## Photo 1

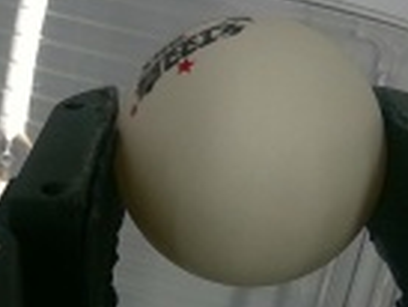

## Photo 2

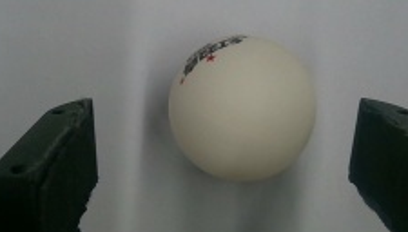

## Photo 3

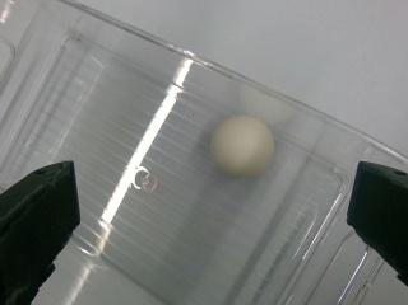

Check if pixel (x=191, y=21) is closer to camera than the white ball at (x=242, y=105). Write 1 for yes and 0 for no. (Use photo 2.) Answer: 0
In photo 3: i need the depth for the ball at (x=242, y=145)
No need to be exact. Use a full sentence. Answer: The camera is separated from the ball at (x=242, y=145) by 176 mm.
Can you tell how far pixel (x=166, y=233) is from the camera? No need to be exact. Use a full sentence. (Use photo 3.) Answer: The range from the camera to pixel (x=166, y=233) is 208 mm.
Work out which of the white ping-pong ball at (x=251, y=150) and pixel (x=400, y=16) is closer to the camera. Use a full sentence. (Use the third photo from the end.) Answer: Measured from the camera, the closer of the white ping-pong ball at (x=251, y=150) and pixel (x=400, y=16) is the white ping-pong ball at (x=251, y=150).
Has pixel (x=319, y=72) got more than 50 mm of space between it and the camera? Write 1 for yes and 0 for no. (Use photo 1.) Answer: 1
